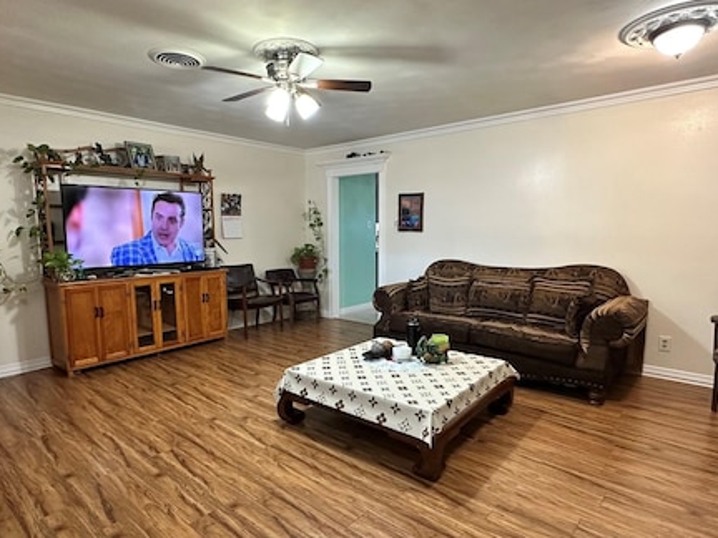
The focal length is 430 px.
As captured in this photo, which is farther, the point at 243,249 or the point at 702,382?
the point at 243,249

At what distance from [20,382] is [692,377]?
565 cm

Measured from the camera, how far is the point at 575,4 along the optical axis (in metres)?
2.20

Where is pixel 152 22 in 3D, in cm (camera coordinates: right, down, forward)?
(-112, -133, 231)

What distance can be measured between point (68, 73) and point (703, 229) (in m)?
5.01

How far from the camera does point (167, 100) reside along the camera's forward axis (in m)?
3.76

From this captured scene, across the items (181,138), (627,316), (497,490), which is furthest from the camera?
(181,138)

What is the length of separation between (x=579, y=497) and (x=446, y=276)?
105 inches

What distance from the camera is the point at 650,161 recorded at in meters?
3.68

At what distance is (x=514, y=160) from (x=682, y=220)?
5.02ft

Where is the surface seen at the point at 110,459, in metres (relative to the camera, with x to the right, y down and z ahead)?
(-1.42, 1.09, 2.38)

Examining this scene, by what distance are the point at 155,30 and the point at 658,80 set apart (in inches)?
143

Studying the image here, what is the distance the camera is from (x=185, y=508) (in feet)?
6.48

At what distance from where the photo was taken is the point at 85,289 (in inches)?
147

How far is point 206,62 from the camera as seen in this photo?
9.40ft

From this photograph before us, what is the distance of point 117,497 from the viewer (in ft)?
6.72

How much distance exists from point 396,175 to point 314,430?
3463mm

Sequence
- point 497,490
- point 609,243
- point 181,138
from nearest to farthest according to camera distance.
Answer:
point 497,490
point 609,243
point 181,138

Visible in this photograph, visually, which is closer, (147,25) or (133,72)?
(147,25)

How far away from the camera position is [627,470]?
230 cm

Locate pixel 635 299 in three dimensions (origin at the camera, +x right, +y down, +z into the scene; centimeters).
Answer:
(229, 26, 357)

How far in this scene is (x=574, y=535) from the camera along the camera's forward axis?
182 centimetres

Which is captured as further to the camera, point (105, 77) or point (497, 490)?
point (105, 77)
